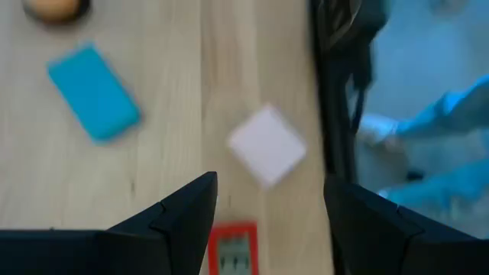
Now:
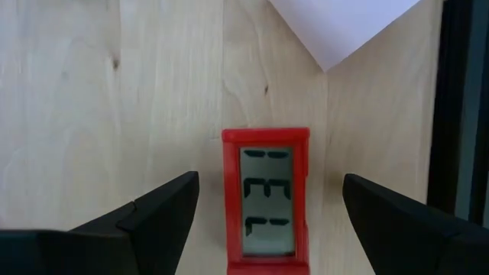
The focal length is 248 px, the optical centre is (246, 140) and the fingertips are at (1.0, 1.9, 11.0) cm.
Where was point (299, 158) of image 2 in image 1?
[253, 239]
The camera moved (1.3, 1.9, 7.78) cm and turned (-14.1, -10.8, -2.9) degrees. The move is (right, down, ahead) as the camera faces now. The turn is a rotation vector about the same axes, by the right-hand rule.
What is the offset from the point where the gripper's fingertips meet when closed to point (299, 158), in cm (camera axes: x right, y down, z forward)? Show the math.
Same point in image 1: (253, 239)
Lens distortion: small
Without the rotation = (253, 239) rotated by (14.1, 10.8, 2.9) degrees = (295, 176)
Parallax in y = 176 − 158 = 18 px
Pixels from centre = 176 − 140 = 36 px
Depth = (focal length × move down − pixels from centre × move ahead) / parallax = (248 × 1.9 − 36 × 7.78) / 18 = (471.2 − 280.08) / 18 = 191.12 / 18 = 10.6 cm
Right of the camera = (x − centre x) × depth / focal length = (299 − 246) × 10.6 / 248 = 2.3 cm
Down from the camera = (y − centre y) × depth / focal length = (158 − 140) × 10.6 / 248 = 0.8 cm
From the fingertips = (right, down, depth) − fingertips = (2.3, 0.8, 10.6) − (1.0, 1.9, 11.0) = (1.3, -1.1, -0.4) cm
Between the fingers? maybe
